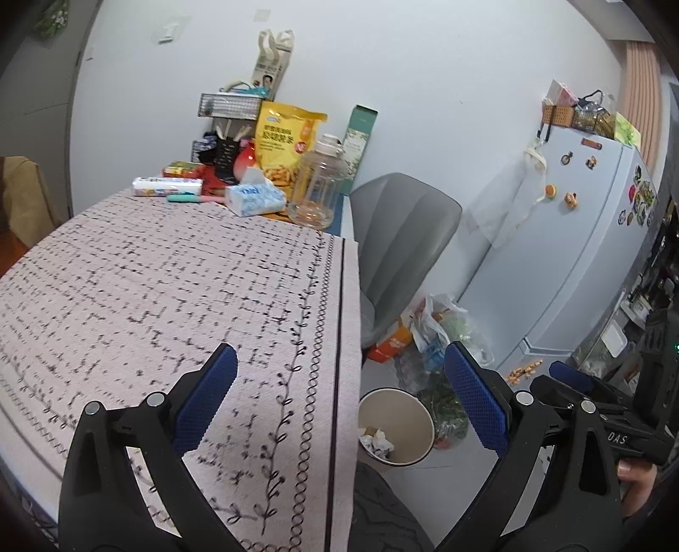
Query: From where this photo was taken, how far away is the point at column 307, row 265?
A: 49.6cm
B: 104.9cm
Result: A
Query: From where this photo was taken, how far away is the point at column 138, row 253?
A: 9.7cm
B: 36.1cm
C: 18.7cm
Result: B
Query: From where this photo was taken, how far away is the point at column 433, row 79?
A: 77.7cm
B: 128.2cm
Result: A
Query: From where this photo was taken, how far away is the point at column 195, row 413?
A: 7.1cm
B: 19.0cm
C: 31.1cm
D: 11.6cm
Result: A
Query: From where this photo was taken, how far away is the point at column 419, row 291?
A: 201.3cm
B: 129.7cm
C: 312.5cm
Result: B
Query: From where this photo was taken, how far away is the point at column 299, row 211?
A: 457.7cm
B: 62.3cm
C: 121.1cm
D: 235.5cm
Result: B
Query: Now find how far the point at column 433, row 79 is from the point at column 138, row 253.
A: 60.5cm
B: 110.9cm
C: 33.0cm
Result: B
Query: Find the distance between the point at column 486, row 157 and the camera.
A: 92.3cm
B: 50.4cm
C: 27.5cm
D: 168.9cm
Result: A
